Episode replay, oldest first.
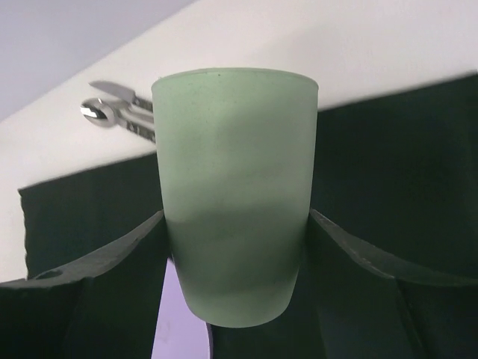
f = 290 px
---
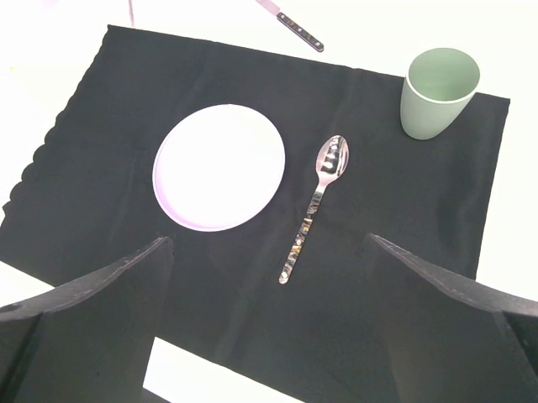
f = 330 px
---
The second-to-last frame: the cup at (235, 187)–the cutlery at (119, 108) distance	14.8 inches.
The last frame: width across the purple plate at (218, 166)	7.8 inches.
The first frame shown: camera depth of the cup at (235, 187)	4.1 inches.
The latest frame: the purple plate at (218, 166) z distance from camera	19.3 inches.
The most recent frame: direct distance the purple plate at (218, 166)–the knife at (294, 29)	10.8 inches.
